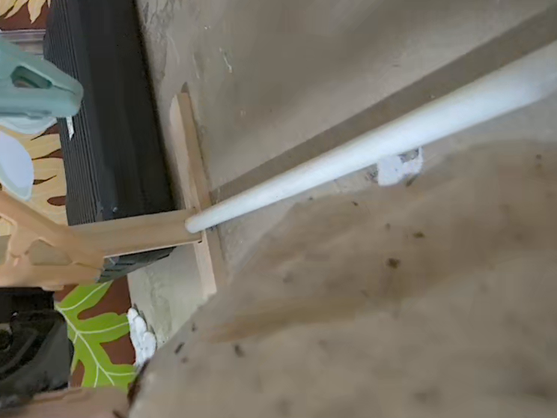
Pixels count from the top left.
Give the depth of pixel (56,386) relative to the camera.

15.4 centimeters

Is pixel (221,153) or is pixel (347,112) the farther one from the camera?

pixel (221,153)

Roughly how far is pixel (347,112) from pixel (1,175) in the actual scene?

62.7 centimeters

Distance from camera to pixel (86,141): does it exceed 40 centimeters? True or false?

true

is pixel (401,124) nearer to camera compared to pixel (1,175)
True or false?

true

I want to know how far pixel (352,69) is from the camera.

27.4 centimeters

